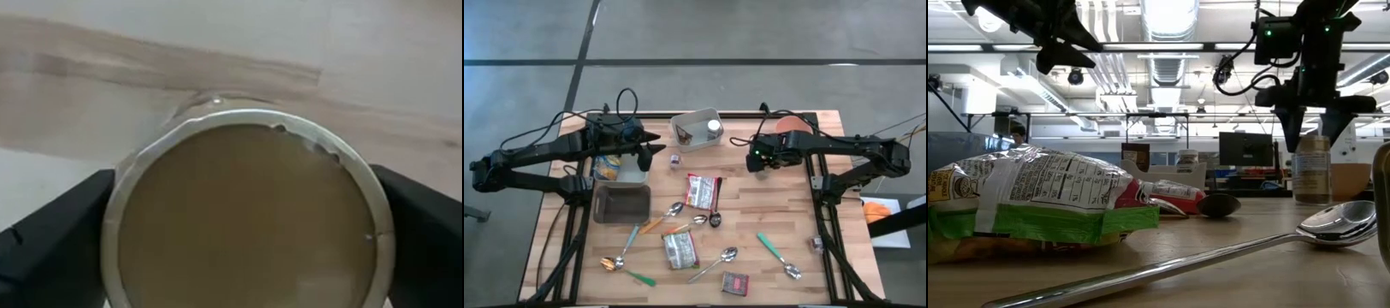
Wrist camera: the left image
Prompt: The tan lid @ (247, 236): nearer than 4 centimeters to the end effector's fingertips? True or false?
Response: True

